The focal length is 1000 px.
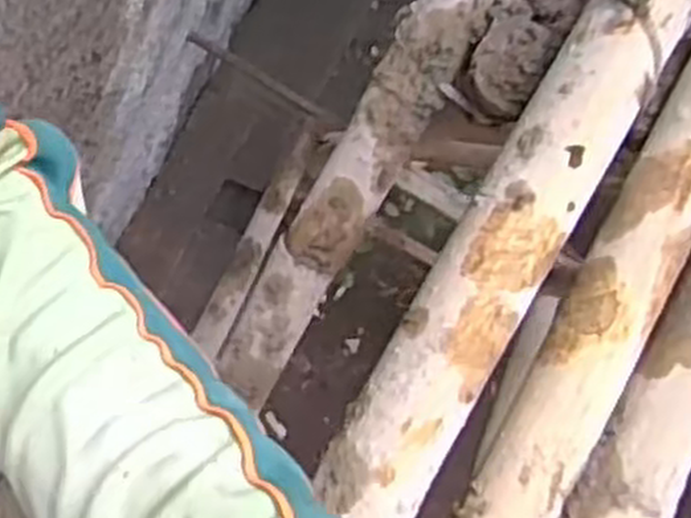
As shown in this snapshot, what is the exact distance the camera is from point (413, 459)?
0.640 m

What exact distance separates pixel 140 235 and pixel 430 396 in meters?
2.204

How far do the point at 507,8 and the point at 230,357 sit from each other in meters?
0.403

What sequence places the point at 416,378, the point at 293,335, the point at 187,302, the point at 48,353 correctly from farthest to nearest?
the point at 187,302, the point at 293,335, the point at 416,378, the point at 48,353

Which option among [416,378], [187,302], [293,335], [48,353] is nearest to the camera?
[48,353]

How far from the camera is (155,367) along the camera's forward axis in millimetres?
369

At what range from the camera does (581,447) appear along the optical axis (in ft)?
2.171

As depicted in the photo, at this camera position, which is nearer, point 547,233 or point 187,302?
point 547,233

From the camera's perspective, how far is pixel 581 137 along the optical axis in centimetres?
67.1

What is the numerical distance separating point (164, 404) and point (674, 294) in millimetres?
427

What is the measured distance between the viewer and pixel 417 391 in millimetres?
639

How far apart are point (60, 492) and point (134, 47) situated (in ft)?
4.365

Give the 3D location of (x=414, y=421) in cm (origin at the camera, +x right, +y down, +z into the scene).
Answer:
(4.3, 10.2, 63.8)

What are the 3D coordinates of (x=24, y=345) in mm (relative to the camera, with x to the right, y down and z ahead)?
(-121, 33, 370)

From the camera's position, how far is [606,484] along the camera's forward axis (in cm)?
66.4

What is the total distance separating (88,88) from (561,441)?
3.242ft

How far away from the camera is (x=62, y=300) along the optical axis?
374 millimetres

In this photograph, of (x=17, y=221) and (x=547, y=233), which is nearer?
(x=17, y=221)

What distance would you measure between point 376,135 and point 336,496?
31.1cm

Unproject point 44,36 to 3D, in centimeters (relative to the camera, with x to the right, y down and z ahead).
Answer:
(-34.6, -25.6, 111.7)

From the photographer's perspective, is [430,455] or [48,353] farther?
[430,455]

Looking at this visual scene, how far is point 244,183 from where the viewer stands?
8.974 feet

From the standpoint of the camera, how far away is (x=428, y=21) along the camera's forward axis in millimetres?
766
